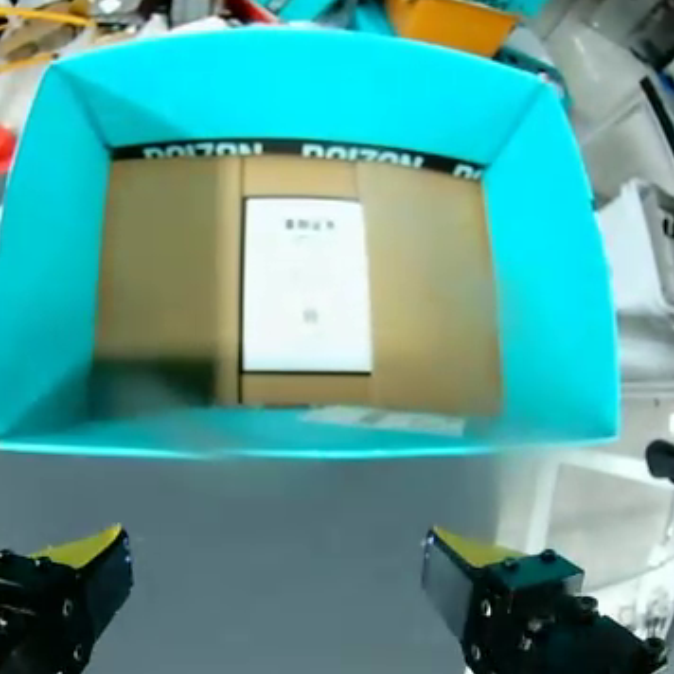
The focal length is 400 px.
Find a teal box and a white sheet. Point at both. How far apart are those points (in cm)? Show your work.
Teal box: at (36, 288), depth ≈ 24.0 cm
White sheet: at (303, 286), depth ≈ 34.5 cm
Gap in the image plane ≈ 19.5 cm
Depth gap = 34.5 - 24.0 = 10.5 cm
Distance = √(gap in the image plane² + depth gap²) = √(19.5² + 10.5²) = 22.1 cm
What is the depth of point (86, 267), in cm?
31.5
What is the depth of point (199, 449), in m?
0.196
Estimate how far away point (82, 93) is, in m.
0.231
